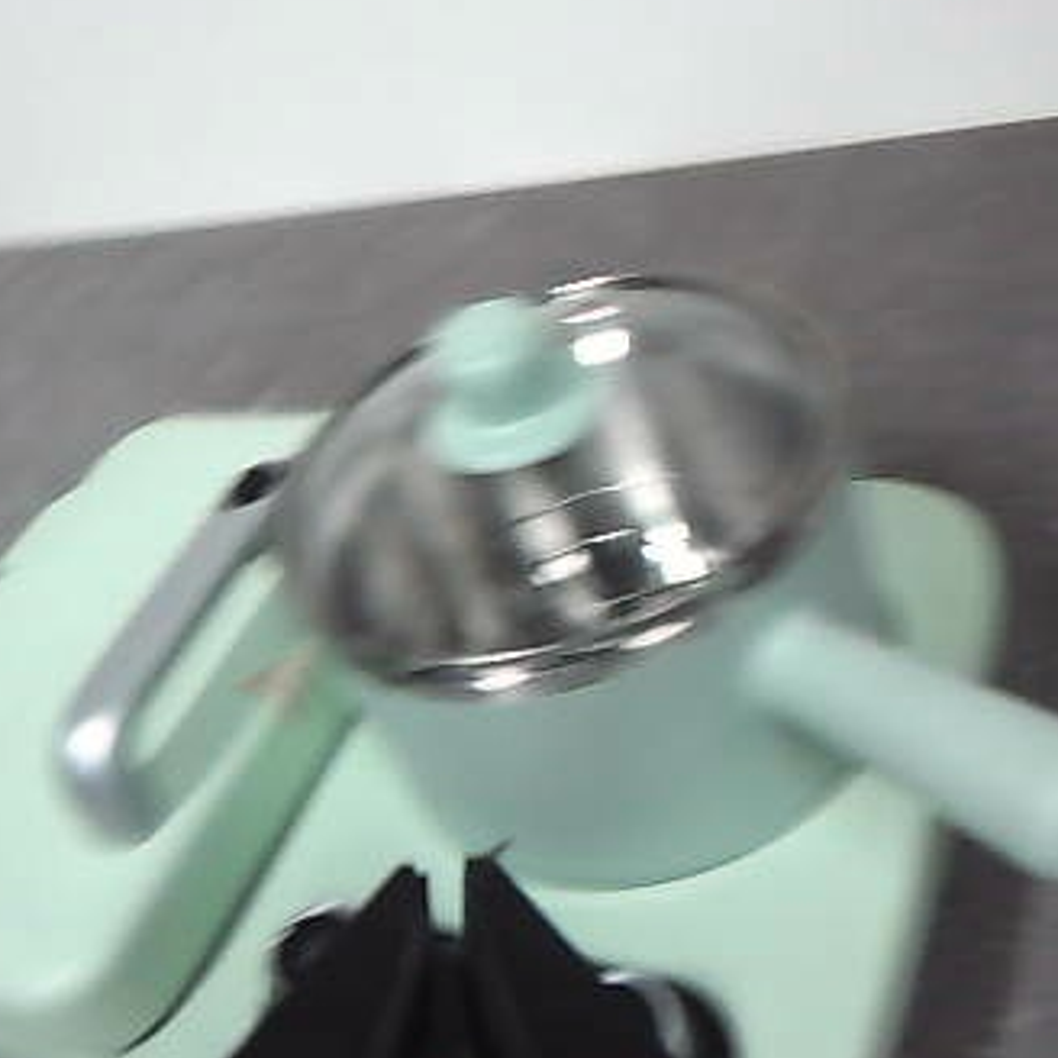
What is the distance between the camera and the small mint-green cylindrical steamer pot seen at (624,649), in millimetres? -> About 331 mm.
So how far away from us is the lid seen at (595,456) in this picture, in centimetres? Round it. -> About 38 cm.
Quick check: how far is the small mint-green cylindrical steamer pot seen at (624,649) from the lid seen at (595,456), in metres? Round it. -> About 0.07 m.
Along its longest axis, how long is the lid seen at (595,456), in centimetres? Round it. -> About 15 cm.
